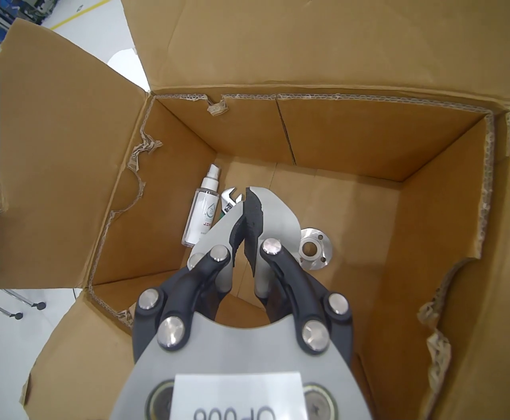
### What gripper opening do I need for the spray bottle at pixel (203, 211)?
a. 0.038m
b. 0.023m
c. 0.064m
a. 0.038m

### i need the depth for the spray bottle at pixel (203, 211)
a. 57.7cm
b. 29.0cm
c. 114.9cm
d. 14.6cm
b. 29.0cm

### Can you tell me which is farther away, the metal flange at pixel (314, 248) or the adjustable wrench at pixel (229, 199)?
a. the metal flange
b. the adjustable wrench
b. the adjustable wrench

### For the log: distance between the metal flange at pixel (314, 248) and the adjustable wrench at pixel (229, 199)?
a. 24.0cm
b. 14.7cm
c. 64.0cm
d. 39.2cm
b. 14.7cm

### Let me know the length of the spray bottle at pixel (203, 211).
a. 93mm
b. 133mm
b. 133mm

